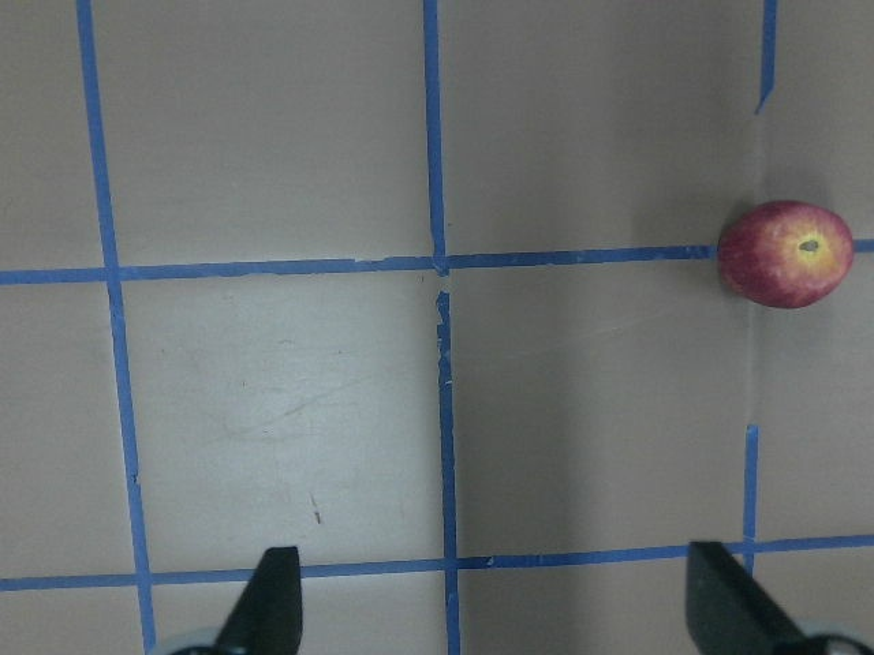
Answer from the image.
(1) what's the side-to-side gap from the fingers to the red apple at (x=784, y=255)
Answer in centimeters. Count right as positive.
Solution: +21.2
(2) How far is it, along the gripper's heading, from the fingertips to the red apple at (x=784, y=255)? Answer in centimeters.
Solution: 26.9
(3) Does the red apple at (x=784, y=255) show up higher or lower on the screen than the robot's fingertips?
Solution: higher
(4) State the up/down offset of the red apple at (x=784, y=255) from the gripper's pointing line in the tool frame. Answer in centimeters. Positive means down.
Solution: -7.7
